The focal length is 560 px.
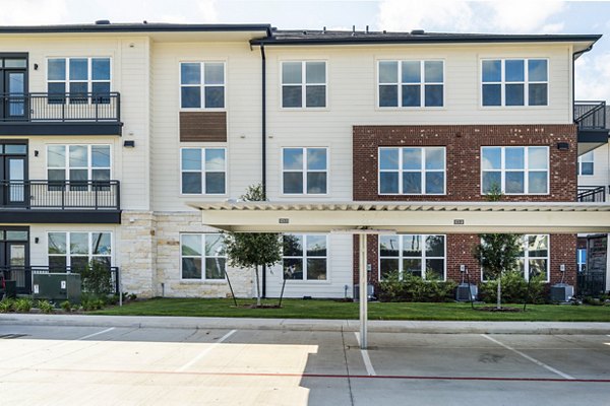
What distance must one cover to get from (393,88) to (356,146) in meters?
2.72

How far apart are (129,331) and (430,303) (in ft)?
33.7

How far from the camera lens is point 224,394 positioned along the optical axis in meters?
8.55

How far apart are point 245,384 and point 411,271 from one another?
13.1 meters

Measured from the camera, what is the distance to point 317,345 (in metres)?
12.6

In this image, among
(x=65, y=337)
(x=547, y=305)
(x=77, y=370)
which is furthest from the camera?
(x=547, y=305)

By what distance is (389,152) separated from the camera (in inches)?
845

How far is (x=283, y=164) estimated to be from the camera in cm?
2175

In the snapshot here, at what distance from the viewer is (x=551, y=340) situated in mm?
13523

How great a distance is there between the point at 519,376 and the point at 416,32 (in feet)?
57.4

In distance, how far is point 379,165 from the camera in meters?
21.4

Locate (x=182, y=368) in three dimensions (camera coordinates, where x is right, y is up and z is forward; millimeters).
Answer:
(-2238, -3037, 10211)

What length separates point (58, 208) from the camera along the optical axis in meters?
21.2

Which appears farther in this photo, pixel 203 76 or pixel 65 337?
pixel 203 76

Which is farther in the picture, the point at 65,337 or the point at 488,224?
the point at 65,337

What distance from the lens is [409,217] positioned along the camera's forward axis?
37.5ft

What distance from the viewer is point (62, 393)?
853cm

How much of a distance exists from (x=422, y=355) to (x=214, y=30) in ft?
47.1

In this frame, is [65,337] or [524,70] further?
[524,70]

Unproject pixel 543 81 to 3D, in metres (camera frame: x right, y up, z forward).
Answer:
(9.07, 4.62, 21.27)

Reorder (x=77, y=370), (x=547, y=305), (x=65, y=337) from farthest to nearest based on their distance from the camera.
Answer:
(x=547, y=305)
(x=65, y=337)
(x=77, y=370)

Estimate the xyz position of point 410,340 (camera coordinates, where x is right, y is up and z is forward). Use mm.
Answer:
(2512, -3289, 13344)

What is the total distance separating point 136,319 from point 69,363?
4.96m
